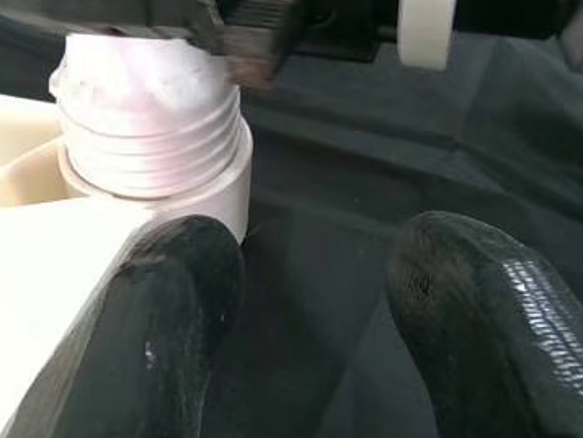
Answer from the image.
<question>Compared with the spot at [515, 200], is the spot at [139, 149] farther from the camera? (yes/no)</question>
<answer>no</answer>
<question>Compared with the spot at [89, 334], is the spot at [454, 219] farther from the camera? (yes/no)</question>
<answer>yes</answer>
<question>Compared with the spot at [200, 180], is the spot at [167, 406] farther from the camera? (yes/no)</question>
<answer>no</answer>
